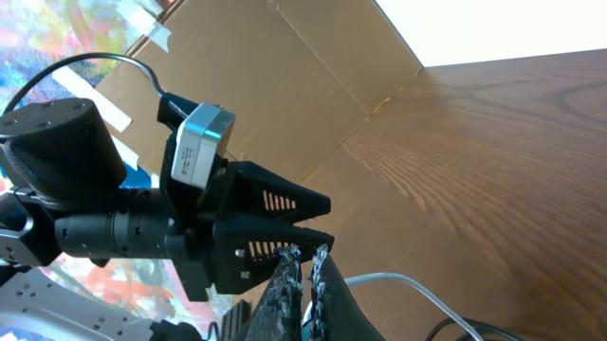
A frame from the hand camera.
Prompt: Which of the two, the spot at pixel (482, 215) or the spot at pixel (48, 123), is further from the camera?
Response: Checking the spot at pixel (482, 215) against the spot at pixel (48, 123), the farther from the camera turns out to be the spot at pixel (482, 215).

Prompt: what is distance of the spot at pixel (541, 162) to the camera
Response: The depth at the spot at pixel (541, 162) is 38.2 centimetres.

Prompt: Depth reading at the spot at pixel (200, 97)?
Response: The camera sees the spot at pixel (200, 97) at a depth of 88.0 centimetres.

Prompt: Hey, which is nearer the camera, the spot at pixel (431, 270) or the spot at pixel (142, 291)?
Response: For the spot at pixel (431, 270) versus the spot at pixel (142, 291), closer to the camera is the spot at pixel (431, 270).

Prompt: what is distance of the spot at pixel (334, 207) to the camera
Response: From the viewpoint of this photo, the spot at pixel (334, 207) is 69.1 centimetres away.

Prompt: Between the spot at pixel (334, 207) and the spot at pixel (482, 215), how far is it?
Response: Between the spot at pixel (482, 215) and the spot at pixel (334, 207), the distance is 34.1 centimetres.

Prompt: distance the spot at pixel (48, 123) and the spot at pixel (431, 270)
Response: The 3D distance between the spot at pixel (48, 123) and the spot at pixel (431, 270) comes to 40.7 centimetres.

